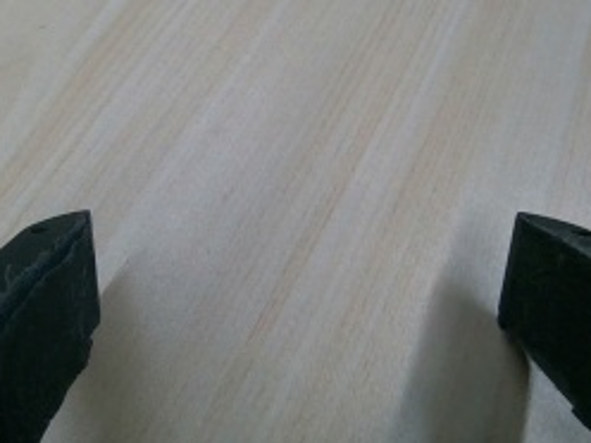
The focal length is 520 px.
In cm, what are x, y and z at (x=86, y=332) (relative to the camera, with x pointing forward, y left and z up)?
(9.1, 3.7, -2.0)

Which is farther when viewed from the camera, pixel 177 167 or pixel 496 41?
pixel 496 41

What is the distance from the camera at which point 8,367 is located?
0.207 feet

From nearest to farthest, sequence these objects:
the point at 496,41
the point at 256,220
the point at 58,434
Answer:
1. the point at 58,434
2. the point at 256,220
3. the point at 496,41

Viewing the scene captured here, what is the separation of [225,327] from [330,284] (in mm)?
23

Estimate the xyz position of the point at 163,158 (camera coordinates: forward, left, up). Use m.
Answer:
(0.118, 0.031, 0.015)

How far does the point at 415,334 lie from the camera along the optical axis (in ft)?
0.341

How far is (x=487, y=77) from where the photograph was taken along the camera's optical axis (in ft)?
0.444

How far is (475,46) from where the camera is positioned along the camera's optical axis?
140mm

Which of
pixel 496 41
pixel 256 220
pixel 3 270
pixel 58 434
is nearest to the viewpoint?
pixel 3 270

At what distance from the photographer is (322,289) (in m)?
0.107

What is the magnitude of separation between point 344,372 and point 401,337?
1.3cm

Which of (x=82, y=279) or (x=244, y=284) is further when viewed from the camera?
(x=244, y=284)

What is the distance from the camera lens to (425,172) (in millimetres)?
121

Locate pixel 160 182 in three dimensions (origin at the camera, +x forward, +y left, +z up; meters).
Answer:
(0.115, 0.031, 0.009)

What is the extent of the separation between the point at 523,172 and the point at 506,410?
0.176 feet

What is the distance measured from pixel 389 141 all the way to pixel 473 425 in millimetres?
63

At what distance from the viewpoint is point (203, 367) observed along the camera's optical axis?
0.098 meters

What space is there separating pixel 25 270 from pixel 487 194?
0.314 feet

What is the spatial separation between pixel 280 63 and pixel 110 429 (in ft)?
0.307

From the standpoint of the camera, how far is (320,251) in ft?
0.362

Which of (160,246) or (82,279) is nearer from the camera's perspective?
(82,279)

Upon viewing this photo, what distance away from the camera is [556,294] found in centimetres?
7.8
